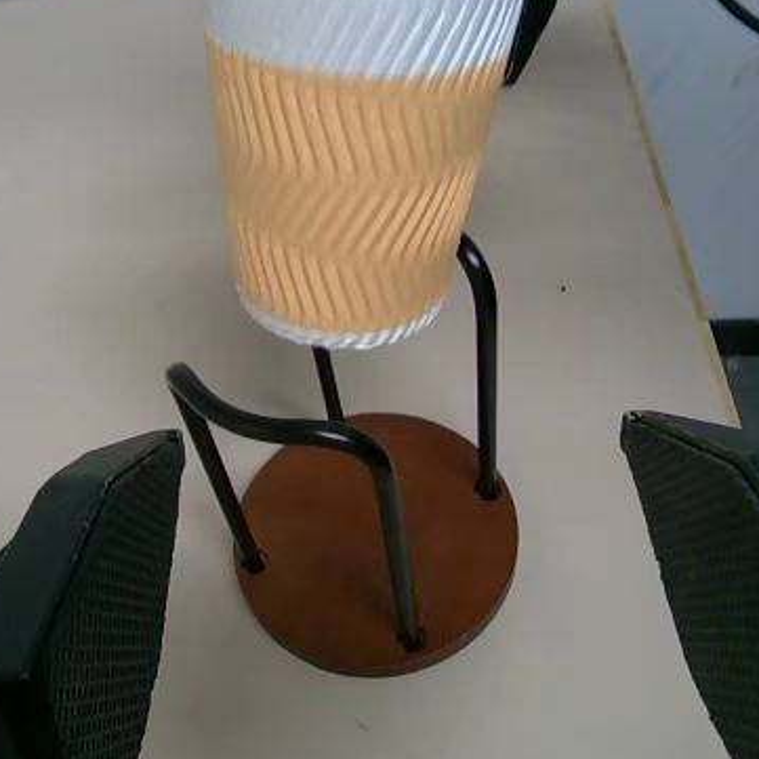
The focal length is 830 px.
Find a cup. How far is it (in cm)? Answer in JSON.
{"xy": [358, 49], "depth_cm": 17.0}
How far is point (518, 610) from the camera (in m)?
0.278
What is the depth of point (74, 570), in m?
0.069
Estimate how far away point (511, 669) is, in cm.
26.5
